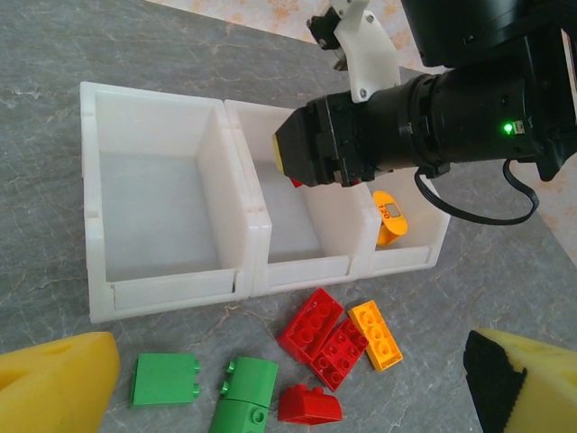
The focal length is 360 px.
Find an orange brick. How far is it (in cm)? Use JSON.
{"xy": [376, 336], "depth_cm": 35.9}
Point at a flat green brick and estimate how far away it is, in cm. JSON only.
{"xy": [164, 380], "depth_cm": 23.8}
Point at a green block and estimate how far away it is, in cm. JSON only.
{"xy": [244, 397], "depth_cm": 25.9}
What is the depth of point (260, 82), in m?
0.517
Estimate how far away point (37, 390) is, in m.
0.068
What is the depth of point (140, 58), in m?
0.437
